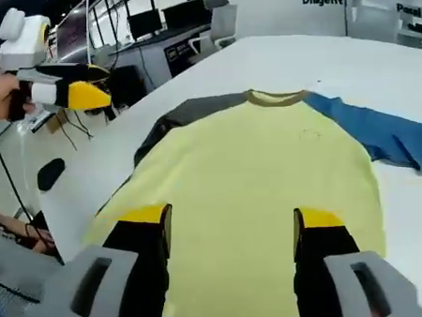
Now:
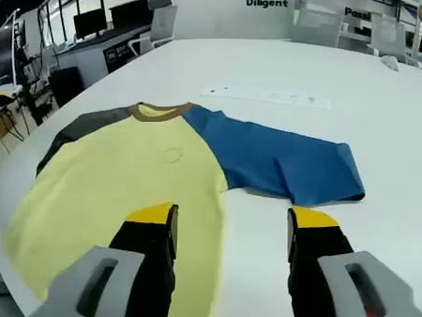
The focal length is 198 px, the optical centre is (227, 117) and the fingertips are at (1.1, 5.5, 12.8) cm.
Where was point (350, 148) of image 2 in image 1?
out of view
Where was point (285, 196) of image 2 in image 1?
[412, 165]
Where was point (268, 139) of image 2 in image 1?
[385, 121]
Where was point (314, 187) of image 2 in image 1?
out of view
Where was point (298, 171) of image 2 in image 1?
[414, 145]
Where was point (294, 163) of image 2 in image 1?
[410, 140]
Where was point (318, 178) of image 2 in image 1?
out of view
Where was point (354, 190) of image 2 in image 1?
out of view
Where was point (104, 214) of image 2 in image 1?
[241, 196]
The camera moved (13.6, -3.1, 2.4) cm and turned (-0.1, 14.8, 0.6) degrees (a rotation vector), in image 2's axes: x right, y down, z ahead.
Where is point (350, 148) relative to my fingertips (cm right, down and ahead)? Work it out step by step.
Match in image 1: out of view, so can't triangulate
Depth: about 27.8 cm
Right of the camera: about 20.1 cm
Down from the camera: about 5.0 cm
From the fingertips = (right, down, depth) - fingertips = (20.1, 5.0, 27.8) - (1.1, 5.5, 12.8) = (19.0, -0.5, 15.0) cm
Between the fingers? no
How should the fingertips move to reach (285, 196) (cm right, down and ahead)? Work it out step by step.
Match in image 1: (412, 165)
Lens distortion: too large to triangulate
Depth: about 22.1 cm
Right of the camera: about 7.1 cm
Down from the camera: about 9.6 cm
From the fingertips = (right, down, depth) - fingertips = (7.1, 9.6, 22.1) - (1.1, 5.5, 12.8) = (6.0, 4.1, 9.3) cm
Between the fingers? no
